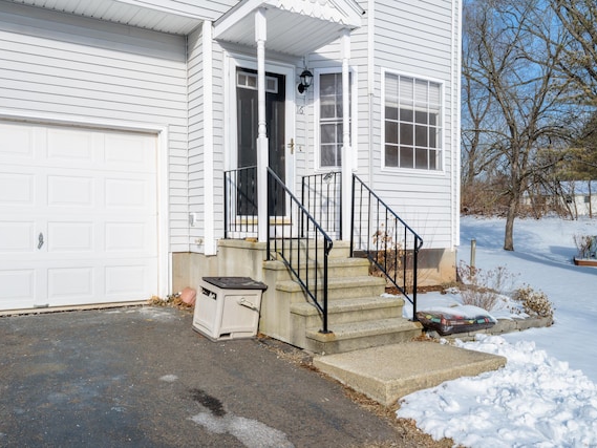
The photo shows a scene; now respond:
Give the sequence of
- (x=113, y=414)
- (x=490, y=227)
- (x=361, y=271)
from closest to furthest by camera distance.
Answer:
(x=113, y=414), (x=361, y=271), (x=490, y=227)

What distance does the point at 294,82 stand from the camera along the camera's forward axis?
689 cm

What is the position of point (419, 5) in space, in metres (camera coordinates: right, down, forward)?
(1.80, -3.25, 7.78)

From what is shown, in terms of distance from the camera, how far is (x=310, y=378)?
3.97 meters

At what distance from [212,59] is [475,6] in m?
14.6

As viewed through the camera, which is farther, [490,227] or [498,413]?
[490,227]

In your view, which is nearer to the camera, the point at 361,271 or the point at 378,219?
the point at 361,271

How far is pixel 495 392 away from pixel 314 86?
4.73 m

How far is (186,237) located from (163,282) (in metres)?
0.63

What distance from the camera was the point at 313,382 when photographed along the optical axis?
3890 mm

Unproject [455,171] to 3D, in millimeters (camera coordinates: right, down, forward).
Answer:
(2488, -830, 8268)

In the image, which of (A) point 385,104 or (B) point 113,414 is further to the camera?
(A) point 385,104

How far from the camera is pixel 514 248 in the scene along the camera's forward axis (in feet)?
54.6

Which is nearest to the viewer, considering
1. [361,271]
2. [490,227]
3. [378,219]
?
[361,271]

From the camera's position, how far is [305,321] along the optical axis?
4505 mm

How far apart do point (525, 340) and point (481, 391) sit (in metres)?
2.01

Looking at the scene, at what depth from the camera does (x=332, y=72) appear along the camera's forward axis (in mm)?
7151

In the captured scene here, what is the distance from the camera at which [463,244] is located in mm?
16995

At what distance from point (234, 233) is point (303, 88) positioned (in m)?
2.25

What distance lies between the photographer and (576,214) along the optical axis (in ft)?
68.2

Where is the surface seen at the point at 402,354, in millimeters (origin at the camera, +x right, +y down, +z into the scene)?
(862, 1081, 4336)

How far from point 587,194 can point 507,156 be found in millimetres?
12496

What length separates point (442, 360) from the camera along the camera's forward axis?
13.6 feet
